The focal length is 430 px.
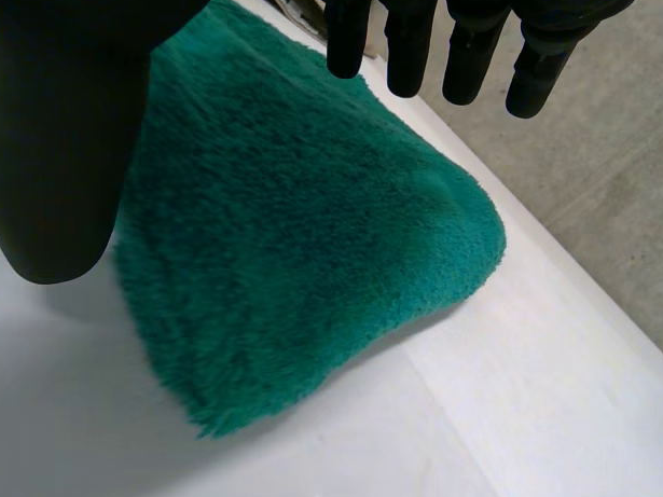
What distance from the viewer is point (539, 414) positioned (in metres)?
0.217

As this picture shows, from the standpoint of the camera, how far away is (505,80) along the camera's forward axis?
0.695 metres

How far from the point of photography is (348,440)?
0.136 metres

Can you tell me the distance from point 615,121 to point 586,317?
0.345 m

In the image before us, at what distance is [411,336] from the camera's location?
19.4 cm

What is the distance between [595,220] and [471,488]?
577 millimetres

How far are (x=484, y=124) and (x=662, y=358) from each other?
0.423 meters

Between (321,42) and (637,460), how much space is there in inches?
19.84

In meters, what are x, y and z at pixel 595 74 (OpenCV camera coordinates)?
(0.381, -0.251, 0.610)

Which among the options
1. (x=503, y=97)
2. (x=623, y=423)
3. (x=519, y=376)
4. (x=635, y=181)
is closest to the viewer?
(x=519, y=376)

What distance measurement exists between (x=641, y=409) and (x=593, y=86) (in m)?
0.480

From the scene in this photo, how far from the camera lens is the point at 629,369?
377 millimetres

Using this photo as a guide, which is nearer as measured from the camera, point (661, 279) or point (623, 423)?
point (623, 423)

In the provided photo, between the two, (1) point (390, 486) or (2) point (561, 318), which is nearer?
(1) point (390, 486)

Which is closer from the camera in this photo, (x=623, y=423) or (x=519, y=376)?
(x=519, y=376)

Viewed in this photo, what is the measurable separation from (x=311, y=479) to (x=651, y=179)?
64.2 centimetres

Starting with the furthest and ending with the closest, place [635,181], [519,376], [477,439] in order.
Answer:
[635,181]
[519,376]
[477,439]

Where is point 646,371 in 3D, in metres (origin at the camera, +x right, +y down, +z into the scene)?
(0.307, 0.120, 0.413)

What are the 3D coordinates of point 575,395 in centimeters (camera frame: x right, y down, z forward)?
(15.0, 9.0, 26.0)

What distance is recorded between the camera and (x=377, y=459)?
0.136 metres

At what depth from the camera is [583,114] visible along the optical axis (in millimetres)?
619

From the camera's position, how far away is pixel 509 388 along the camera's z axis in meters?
0.216

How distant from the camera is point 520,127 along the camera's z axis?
678 millimetres
